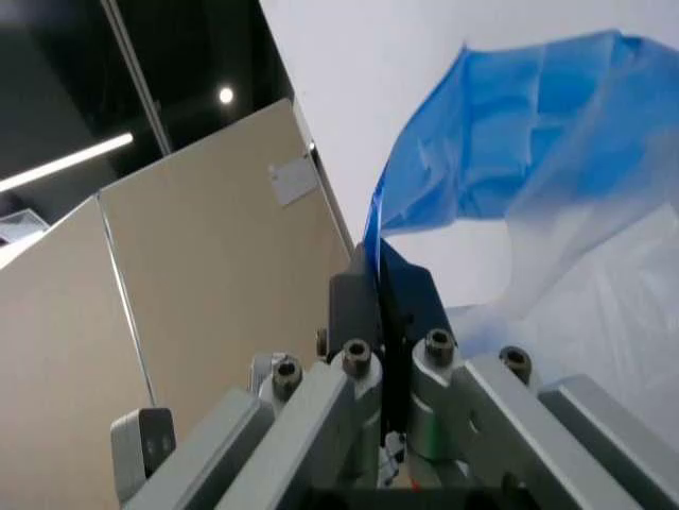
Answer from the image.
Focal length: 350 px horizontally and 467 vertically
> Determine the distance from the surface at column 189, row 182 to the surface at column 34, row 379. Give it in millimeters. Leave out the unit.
1231
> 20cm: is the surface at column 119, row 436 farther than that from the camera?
Yes.
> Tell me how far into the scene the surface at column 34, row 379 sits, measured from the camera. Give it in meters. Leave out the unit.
1.970
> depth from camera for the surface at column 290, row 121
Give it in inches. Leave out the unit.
93.2
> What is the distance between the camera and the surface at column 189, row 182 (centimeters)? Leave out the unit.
221.8
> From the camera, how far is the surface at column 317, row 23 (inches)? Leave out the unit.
27.7
